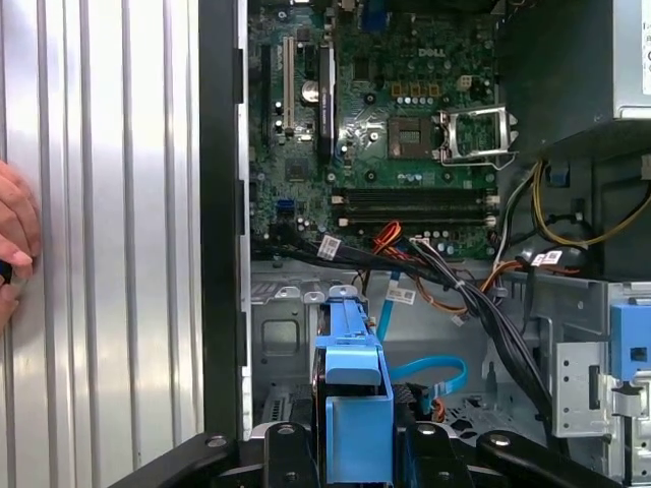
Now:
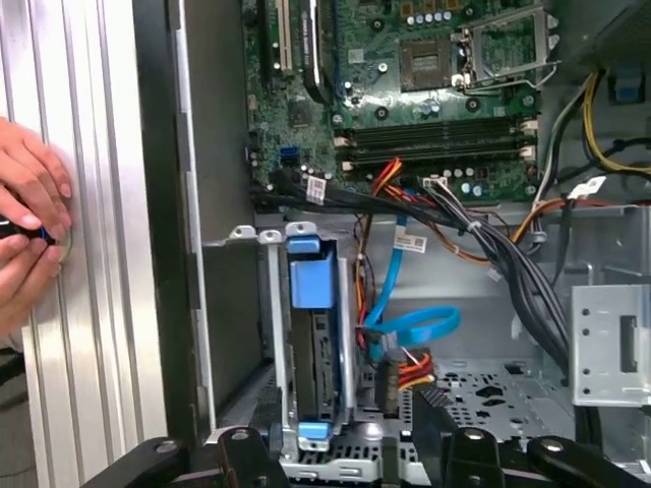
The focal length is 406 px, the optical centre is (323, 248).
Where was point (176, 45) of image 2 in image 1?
[238, 118]
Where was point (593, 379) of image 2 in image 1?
[570, 416]
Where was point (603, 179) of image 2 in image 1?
[560, 253]
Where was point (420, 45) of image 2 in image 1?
[406, 121]
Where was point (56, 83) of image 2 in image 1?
[23, 107]
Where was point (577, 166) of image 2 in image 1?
[523, 233]
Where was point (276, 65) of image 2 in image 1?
[277, 122]
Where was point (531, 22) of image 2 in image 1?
[492, 116]
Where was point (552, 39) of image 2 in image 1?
[513, 134]
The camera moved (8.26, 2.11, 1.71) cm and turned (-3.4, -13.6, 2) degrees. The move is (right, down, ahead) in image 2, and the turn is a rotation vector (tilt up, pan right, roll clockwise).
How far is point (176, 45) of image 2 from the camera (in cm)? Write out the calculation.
Match in image 1: (238, 118)
Lens distortion: small
Corrected for the turn = (238, 118) rotated by (3.4, 13.6, -2) degrees = (330, 95)
Parallax in x = 330 - 176 = 154 px
Pixels from centre = 330 - 323 = 7 px
Depth = (focal length * move right - pixels from centre * move ahead) / parallax = (406 * 8.26 - 7 * 1.71) / 154 = (3353.56 - 11.97) / 154 = 3341.59 / 154 = 21.7 cm
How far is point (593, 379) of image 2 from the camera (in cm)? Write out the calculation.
Match in image 1: (570, 416)
Lens distortion: small
Corrected for the turn = (570, 416) rotated by (3.4, 13.6, -2) degrees = (726, 407)
Parallax in x = 726 - 593 = 133 px
Pixels from centre = 726 - 323 = 403 px
Depth = (focal length * move right - pixels from centre * move ahead) / parallax = (406 * 8.26 - 403 * 1.71) / 133 = (3353.56 - 689.13) / 133 = 2664.43 / 133 = 20.0 cm
